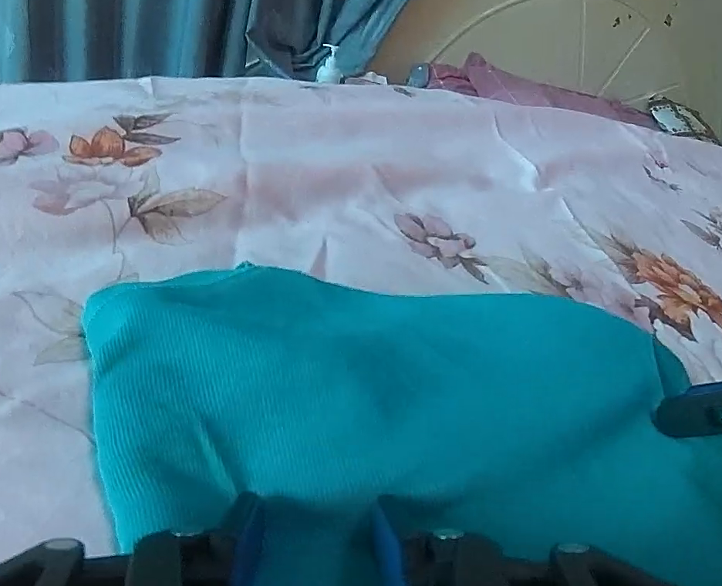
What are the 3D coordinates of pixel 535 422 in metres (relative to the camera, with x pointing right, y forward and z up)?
(0.060, 0.186, -0.042)

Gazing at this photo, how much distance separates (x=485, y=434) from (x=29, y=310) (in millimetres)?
178

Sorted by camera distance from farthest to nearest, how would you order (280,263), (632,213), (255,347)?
(632,213) > (280,263) > (255,347)

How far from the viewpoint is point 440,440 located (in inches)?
6.73

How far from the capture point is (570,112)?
0.61 meters

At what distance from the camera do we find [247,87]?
43.5 centimetres

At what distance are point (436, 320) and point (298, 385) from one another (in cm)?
7.2

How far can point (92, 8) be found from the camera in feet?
3.87

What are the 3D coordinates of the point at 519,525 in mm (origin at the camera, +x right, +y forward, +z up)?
(49, 158, -68)

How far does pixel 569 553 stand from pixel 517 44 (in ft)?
6.18

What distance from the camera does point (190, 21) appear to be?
1.29 metres

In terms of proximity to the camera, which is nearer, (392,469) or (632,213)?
(392,469)

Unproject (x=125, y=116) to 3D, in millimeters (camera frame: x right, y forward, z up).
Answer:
(-149, 338, 118)

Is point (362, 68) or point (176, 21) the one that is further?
point (362, 68)

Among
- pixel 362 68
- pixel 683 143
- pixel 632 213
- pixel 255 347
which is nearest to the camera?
pixel 255 347

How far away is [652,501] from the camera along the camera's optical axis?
0.17m

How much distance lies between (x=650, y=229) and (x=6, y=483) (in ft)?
1.53

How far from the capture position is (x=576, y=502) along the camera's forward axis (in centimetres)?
16.9

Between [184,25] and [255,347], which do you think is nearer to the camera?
[255,347]

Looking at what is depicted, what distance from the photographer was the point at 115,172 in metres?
0.28

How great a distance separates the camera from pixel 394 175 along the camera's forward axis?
366 millimetres

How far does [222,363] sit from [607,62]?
83.06 inches

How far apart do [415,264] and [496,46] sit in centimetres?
163.8
